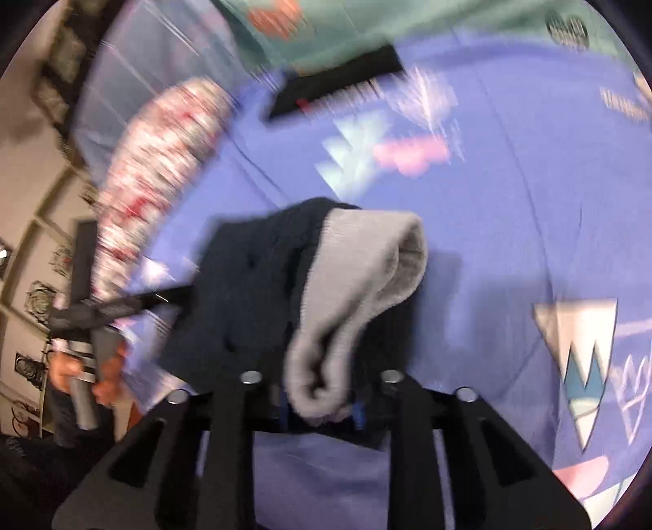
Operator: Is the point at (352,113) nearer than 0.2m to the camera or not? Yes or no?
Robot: no
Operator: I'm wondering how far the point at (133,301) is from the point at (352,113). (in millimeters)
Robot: Just about 368mm.
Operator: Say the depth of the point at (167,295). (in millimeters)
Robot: It's about 196mm away.
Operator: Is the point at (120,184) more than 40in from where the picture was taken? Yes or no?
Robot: no
